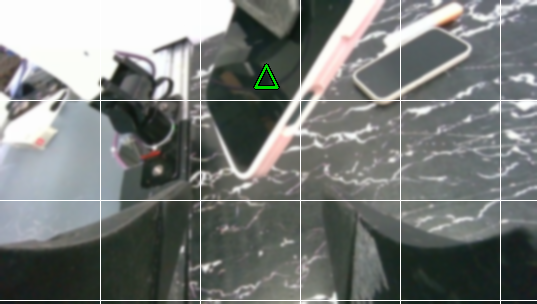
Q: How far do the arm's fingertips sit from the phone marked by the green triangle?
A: 6.0 cm
